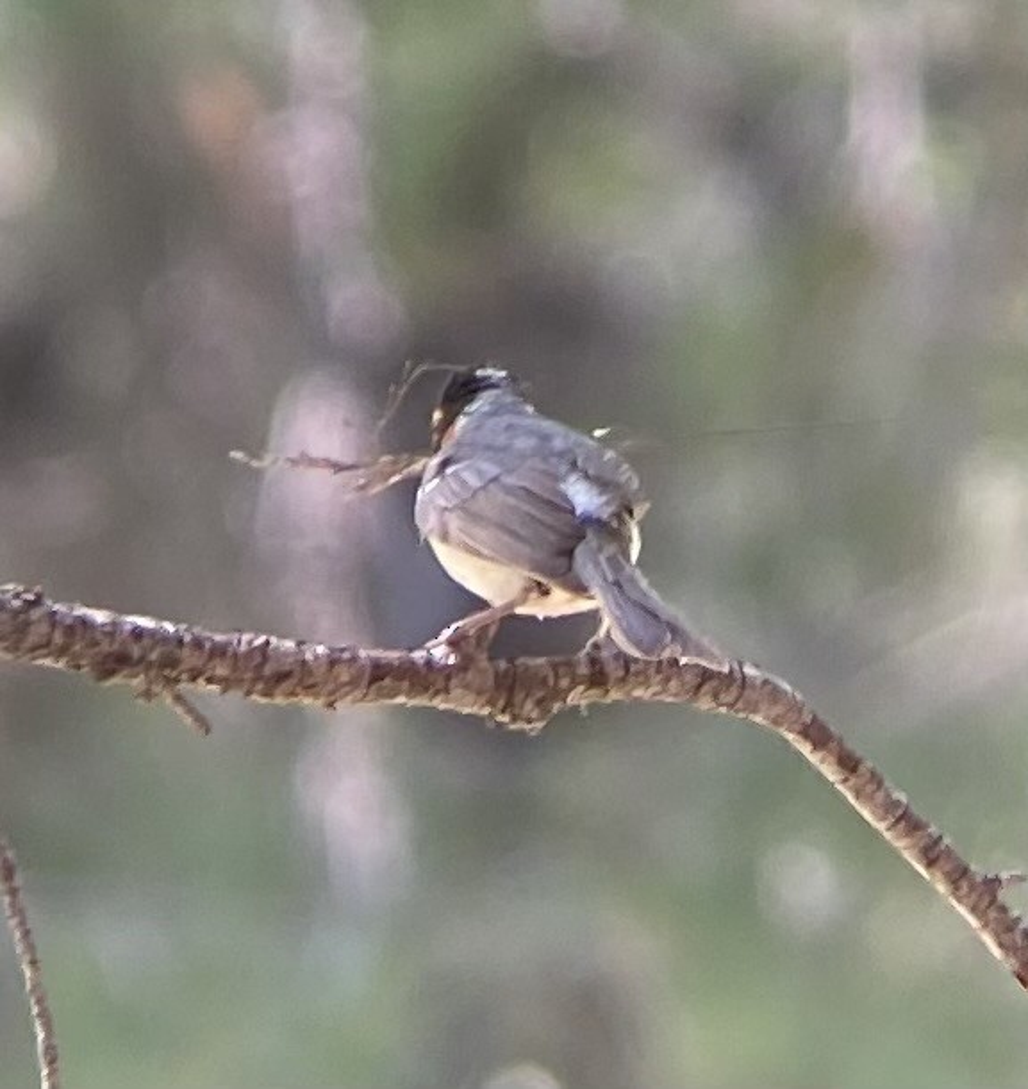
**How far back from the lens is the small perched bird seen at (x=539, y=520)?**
73.5 cm, roughly.

